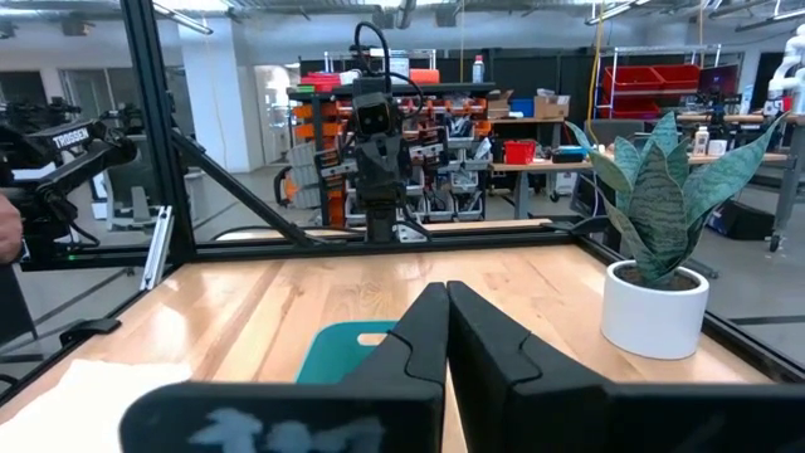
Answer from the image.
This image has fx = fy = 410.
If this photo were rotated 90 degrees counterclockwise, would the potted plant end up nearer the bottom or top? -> Top
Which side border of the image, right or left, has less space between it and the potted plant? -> Right
